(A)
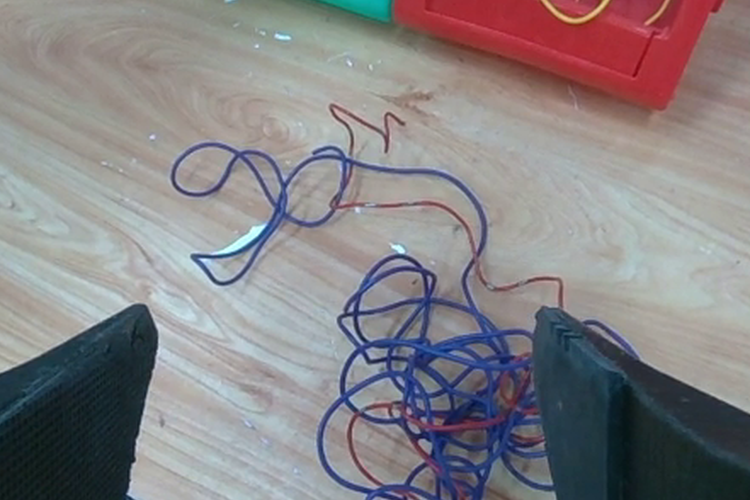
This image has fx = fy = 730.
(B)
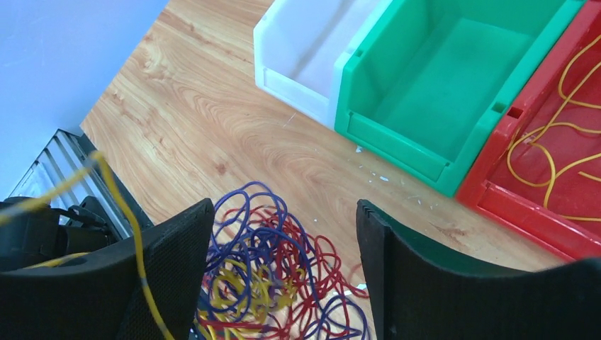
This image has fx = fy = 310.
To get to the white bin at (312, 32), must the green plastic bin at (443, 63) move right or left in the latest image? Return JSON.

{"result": "left"}

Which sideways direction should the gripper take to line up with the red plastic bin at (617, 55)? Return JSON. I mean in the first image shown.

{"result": "right"}

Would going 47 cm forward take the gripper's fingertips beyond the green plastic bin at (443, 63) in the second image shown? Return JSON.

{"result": true}

